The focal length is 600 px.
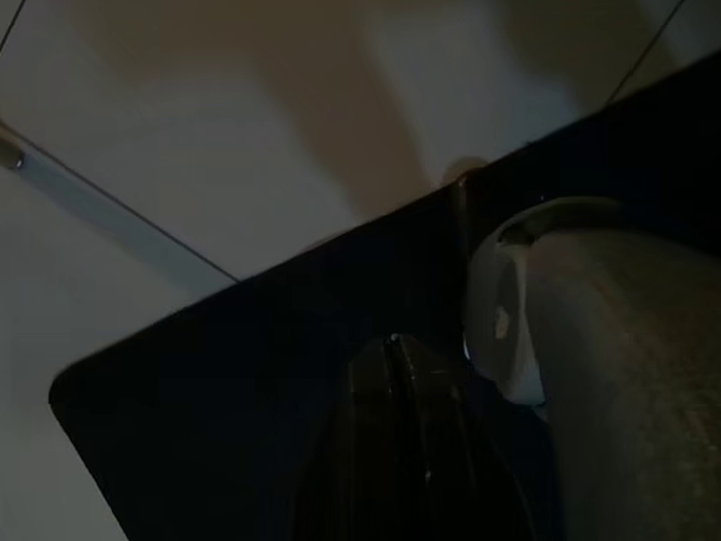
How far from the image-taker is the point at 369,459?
7.4 centimetres

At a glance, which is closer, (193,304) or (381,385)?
(381,385)

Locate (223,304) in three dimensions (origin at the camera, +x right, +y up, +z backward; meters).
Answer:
(-0.144, -0.036, -0.631)

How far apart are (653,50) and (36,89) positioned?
61.3cm

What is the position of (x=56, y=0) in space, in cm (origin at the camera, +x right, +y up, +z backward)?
(-30.4, 27.0, -60.2)

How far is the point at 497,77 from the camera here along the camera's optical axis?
58.8 cm

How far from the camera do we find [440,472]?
0.07 meters

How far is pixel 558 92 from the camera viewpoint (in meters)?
0.59

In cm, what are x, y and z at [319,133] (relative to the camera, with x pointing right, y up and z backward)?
(-4.1, 13.7, -60.6)

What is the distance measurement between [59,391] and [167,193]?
25.0cm

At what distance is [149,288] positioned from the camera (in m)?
0.64

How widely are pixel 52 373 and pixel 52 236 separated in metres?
0.15

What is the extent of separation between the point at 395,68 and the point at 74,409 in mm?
497

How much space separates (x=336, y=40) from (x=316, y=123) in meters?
0.08

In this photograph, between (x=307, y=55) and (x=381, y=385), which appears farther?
(x=307, y=55)

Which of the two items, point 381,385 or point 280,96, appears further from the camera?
point 280,96

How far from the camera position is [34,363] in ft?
2.14

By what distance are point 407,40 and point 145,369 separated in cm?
43.4

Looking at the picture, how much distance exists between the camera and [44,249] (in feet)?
2.09

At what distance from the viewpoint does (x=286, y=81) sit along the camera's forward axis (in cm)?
60.2

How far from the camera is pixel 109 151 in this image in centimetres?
62.0
